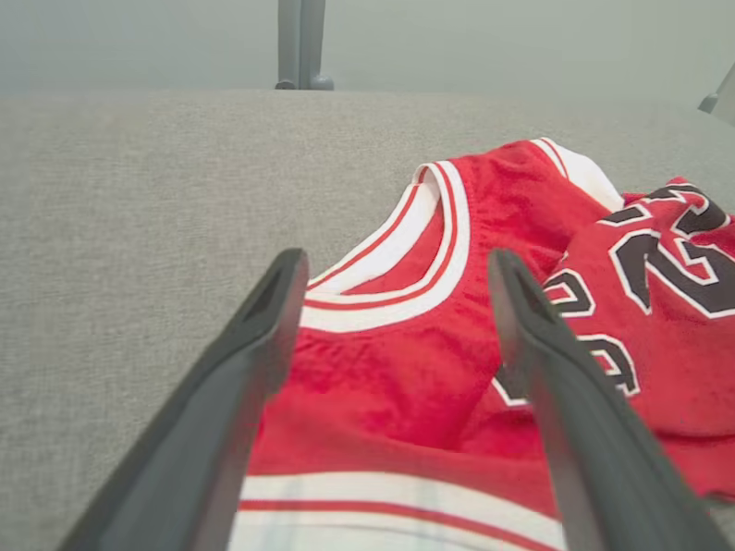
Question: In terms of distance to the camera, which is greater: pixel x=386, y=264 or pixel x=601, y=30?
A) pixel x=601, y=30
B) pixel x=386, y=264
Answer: A

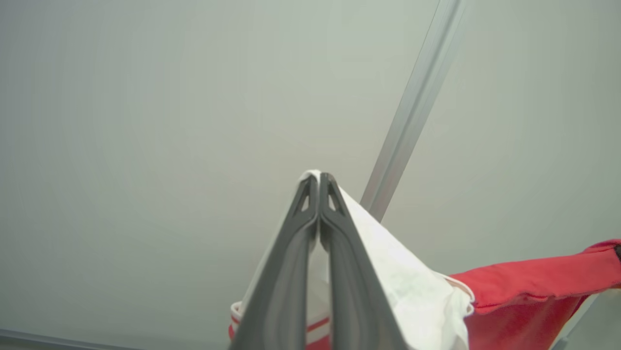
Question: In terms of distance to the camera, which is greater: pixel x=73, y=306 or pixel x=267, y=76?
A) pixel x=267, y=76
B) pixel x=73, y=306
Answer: B

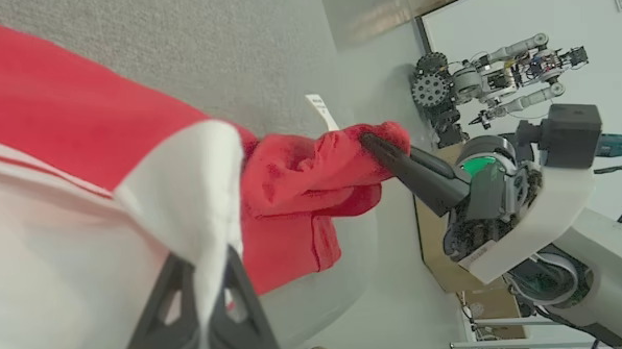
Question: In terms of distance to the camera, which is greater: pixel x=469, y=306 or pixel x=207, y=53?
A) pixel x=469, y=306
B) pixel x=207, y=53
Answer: A

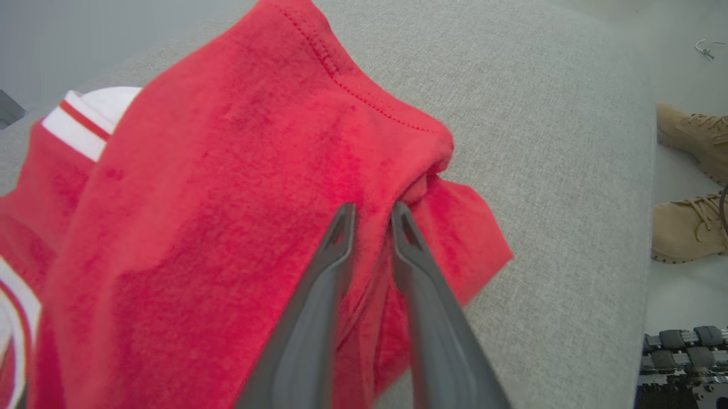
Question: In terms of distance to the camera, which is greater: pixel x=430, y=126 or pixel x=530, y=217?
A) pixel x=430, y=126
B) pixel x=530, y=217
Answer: B

